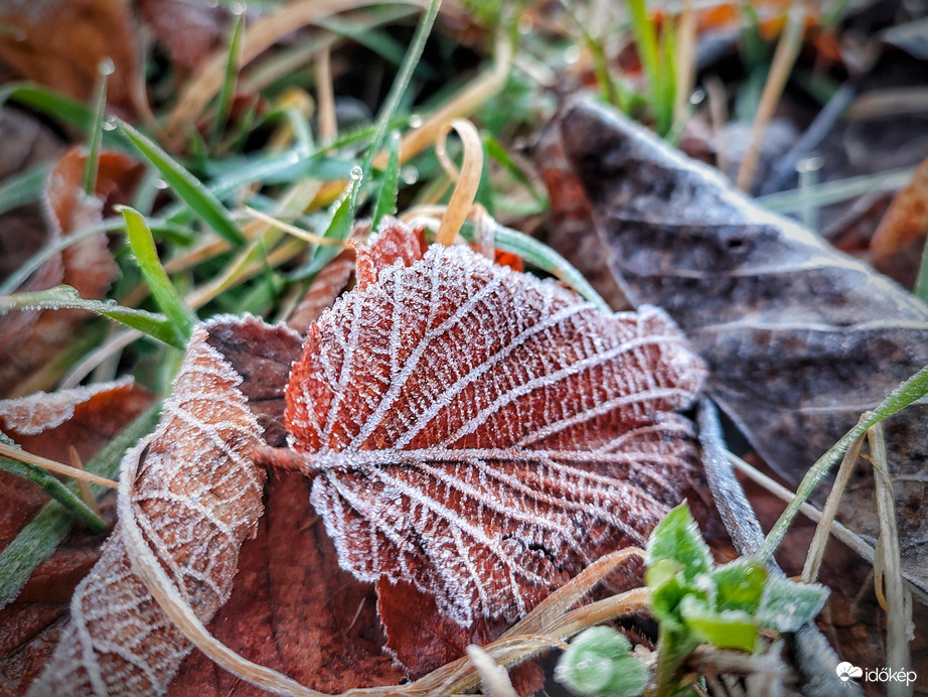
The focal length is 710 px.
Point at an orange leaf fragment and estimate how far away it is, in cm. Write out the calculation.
Pixel: (486, 428)
Endpoints: (287, 398), (694, 455)
Size in the image = sqrt((694 - 287)^2 + (455 - 398)^2) = 411 px
Real size: about 5.7 cm
Depth = focal length * real size / size in the image = 710 * 5.7 / 411 = 9.8 cm
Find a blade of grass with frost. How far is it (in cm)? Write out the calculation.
Pixel: (540, 260)
Endpoints: (468, 222), (611, 308)
Size in the image = sqrt((611 - 468)^2 + (308 - 222)^2) = 167 px
Real size: about 2.8 cm
Depth = focal length * real size / size in the image = 710 * 2.8 / 167 = 11.9 cm
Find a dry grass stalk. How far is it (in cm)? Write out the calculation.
Pixel: (829, 515)
Endpoints: (805, 581), (859, 438)
Size in the image = sqrt((859 - 805)^2 + (581 - 438)^2) = 153 px
Real size: about 2.1 cm
Depth = focal length * real size / size in the image = 710 * 2.1 / 153 = 9.7 cm
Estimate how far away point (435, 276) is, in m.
0.10
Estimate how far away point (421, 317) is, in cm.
9.7
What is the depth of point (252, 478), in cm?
9.9
